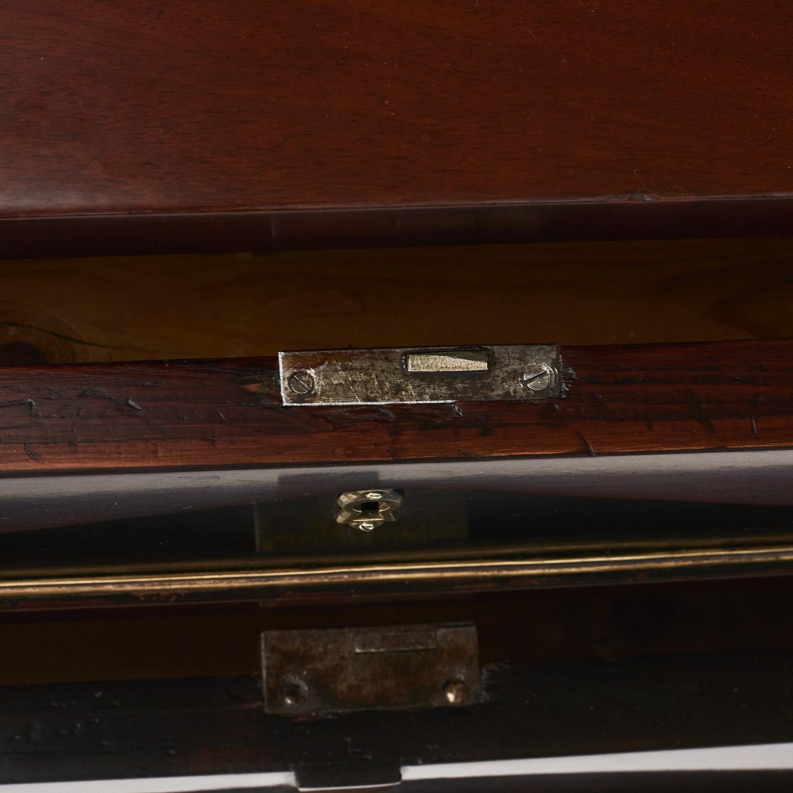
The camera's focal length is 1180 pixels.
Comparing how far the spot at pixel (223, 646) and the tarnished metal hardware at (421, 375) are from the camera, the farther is the spot at pixel (223, 646).
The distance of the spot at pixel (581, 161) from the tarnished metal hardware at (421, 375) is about 66mm.
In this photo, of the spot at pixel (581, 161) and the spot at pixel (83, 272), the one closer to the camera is the spot at pixel (581, 161).
